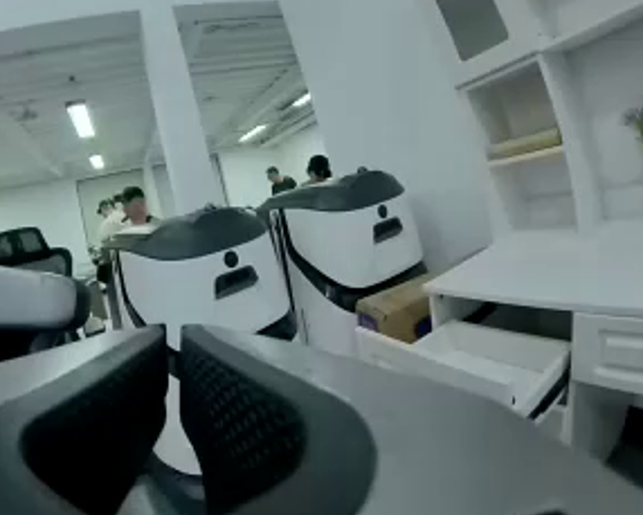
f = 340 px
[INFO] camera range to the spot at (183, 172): 1.81m.
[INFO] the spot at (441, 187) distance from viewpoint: 1.66m.
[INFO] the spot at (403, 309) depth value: 1.17m.
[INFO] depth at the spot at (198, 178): 1.86m.
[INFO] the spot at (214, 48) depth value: 2.77m.
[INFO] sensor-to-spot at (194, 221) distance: 1.08m.
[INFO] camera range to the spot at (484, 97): 1.17m.
